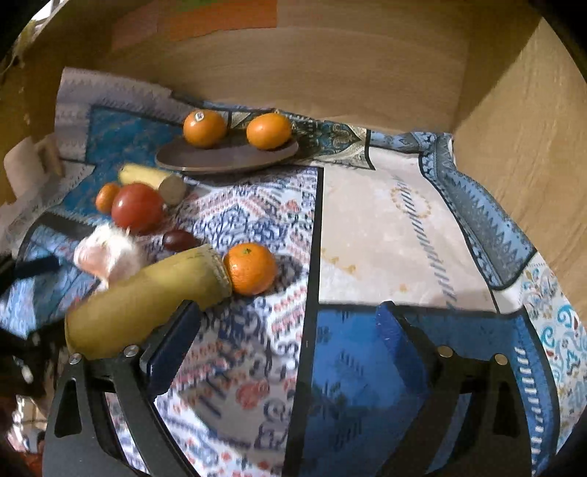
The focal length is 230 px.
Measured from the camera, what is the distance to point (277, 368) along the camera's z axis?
0.103 m

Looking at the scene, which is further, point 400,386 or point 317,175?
point 317,175

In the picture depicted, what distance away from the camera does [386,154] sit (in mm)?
322

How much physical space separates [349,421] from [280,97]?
16.19 inches

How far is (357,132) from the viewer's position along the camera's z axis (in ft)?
0.998

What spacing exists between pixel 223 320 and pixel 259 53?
0.382 m

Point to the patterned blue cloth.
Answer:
[489,223]

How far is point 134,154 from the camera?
0.302 m

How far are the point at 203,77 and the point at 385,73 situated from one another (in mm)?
312

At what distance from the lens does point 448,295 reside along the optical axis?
0.134 metres

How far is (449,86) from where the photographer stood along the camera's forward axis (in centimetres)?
22.9

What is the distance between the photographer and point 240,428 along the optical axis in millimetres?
78

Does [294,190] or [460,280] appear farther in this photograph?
[294,190]

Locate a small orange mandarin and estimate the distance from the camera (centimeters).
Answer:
(250, 269), 12.6 centimeters

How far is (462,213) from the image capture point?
0.234 meters

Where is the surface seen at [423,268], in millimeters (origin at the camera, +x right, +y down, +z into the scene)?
(108, 20, 156)

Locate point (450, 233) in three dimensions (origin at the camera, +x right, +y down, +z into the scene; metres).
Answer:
(0.174, -0.010, 0.197)

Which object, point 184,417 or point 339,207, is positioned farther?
point 339,207

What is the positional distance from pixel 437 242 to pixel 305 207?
136mm
